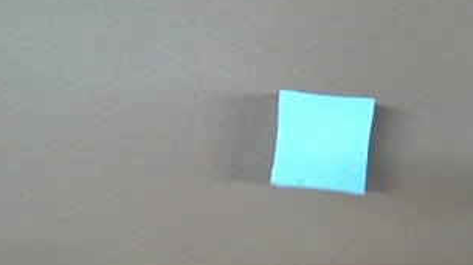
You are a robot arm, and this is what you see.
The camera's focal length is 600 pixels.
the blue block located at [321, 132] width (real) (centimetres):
5.7
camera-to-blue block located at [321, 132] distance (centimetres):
37.1
